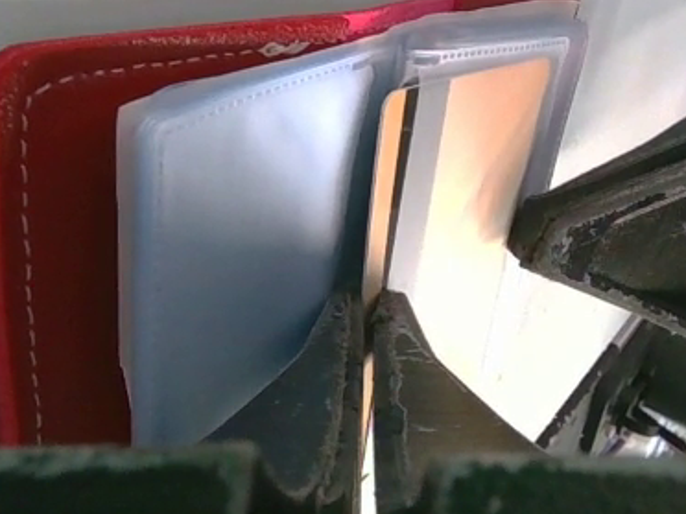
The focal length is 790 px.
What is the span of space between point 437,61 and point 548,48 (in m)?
0.043

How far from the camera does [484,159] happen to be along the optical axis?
160 mm

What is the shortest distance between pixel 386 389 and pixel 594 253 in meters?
0.090

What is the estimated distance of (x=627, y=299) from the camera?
6.92 inches

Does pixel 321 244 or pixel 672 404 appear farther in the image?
pixel 672 404

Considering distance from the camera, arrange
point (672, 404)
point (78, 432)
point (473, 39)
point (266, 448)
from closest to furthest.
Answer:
point (266, 448) → point (78, 432) → point (473, 39) → point (672, 404)

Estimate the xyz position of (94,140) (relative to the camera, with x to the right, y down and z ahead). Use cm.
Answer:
(-2.9, -1.4, 9.3)

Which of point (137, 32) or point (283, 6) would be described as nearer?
point (137, 32)

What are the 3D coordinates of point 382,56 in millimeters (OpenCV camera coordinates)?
(6, -32, 123)

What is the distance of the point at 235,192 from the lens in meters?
0.105

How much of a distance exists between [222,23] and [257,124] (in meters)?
0.015

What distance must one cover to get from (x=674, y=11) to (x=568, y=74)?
0.161 metres

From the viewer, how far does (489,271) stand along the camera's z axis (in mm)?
186

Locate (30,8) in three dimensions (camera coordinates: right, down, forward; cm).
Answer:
(-3.3, -2.7, 8.5)

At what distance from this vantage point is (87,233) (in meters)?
0.097

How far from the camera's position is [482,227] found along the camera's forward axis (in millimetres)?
173

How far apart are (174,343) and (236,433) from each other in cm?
2.4

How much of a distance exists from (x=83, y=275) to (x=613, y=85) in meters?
0.223

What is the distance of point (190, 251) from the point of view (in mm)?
102

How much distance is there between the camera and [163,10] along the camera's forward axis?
99 millimetres

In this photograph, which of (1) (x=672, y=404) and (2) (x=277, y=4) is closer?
(2) (x=277, y=4)

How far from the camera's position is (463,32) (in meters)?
0.140

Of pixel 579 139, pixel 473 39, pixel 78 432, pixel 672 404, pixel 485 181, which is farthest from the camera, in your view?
pixel 672 404
